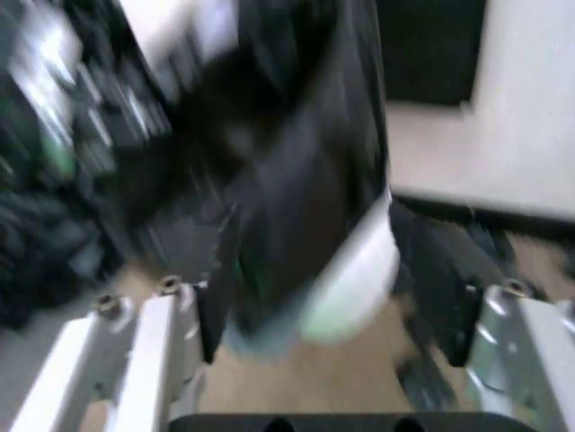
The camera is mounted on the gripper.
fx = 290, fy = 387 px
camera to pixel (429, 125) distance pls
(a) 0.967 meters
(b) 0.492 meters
(b)
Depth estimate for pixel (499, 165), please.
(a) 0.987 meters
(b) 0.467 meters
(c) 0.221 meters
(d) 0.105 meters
(b)
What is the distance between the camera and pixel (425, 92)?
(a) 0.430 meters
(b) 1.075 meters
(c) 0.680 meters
(a)
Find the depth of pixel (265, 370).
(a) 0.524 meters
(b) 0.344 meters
(a)
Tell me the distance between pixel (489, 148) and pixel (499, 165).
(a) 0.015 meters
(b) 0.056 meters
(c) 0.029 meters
(c)
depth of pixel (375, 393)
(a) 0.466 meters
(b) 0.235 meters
(a)
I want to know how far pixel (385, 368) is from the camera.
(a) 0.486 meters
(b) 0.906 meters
(a)
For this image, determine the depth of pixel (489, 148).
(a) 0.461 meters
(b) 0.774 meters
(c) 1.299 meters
(a)
